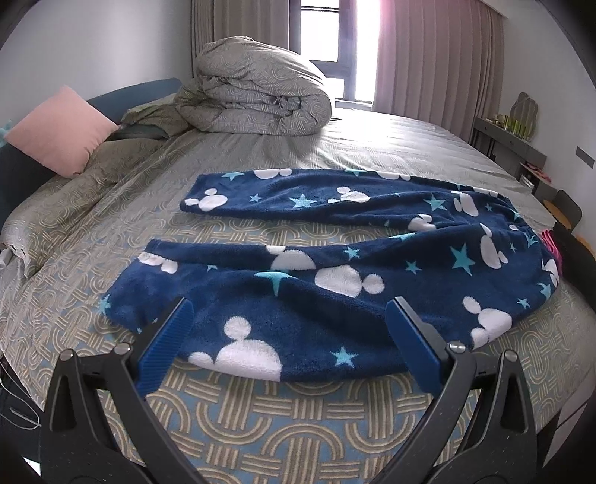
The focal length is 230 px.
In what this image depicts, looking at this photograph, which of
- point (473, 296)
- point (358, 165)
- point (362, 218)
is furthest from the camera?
point (358, 165)

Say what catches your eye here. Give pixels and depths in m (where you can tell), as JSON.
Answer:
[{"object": "bed", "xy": [298, 428], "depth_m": 0.146}, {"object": "rolled grey duvet", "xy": [257, 97], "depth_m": 0.758}, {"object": "pink pillow", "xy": [60, 130]}]

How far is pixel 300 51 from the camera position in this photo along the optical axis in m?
1.782

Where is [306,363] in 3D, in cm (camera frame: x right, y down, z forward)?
(1.7, 11.7, 18.8)

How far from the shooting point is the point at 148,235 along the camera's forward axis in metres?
0.387

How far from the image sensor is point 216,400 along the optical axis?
0.164 meters

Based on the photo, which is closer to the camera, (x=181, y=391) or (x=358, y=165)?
(x=181, y=391)

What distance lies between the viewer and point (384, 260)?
28.3cm

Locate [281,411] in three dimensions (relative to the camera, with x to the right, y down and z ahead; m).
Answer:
(-0.006, 0.155, 0.160)

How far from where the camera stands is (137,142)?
0.686m

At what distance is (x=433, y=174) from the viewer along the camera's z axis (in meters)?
0.574

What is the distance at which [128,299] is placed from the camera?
8.80 inches

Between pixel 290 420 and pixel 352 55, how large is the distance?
2.671 m

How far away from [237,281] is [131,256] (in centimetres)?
23.3

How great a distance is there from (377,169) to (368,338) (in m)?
0.504

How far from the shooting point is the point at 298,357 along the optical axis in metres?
0.194

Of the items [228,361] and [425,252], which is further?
[425,252]

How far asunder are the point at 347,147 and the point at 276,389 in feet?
2.388
